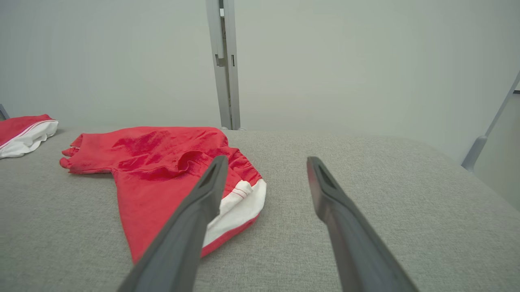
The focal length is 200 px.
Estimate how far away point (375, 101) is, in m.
0.693
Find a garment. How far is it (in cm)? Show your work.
Position in the image: (163, 177)
Edges: (120, 214), (224, 135)
Size in pixels = √((224 − 120)² + (214 − 135)²) = 131 px
Physical size ≈ 16.2 cm
Depth = focal length × physical size / size in pixels = 200 × 16.2 / 131 = 24.7 cm
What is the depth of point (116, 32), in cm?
64.0
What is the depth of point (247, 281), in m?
0.180
